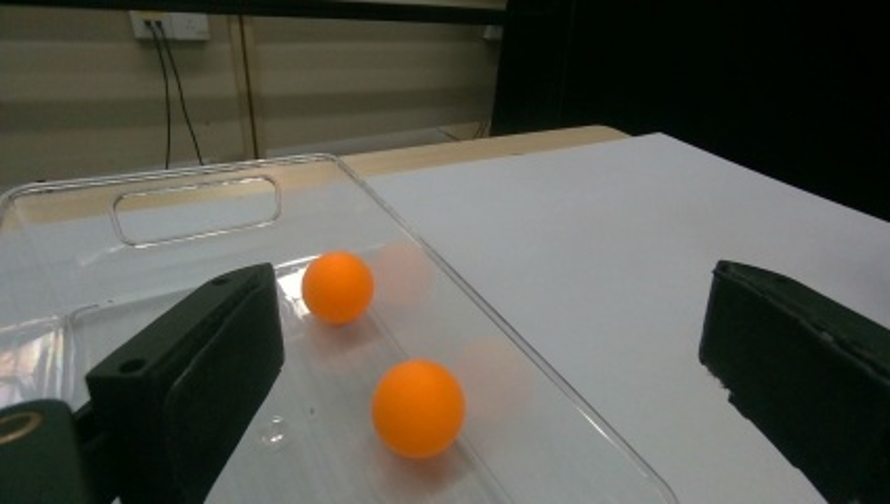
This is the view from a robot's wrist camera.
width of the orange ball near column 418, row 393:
1.5 inches.
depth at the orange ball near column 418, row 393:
7.5 inches.
